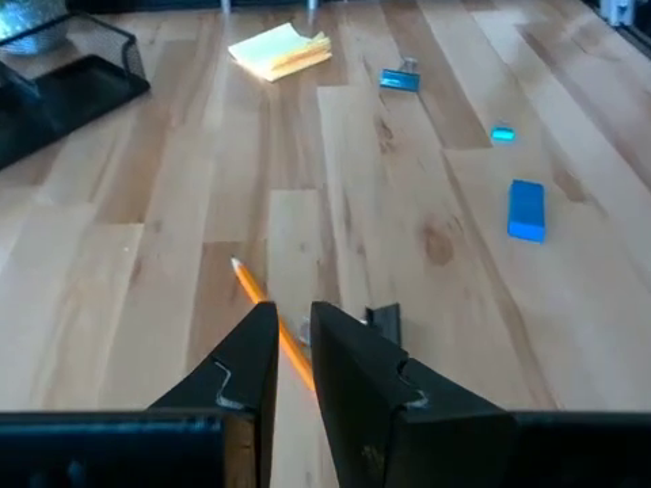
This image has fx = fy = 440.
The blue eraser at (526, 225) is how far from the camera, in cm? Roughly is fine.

Looks like 28 cm.

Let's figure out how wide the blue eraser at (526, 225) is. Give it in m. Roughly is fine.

It measures about 0.02 m.

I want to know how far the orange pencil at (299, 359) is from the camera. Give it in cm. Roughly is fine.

I'd estimate 24 cm.

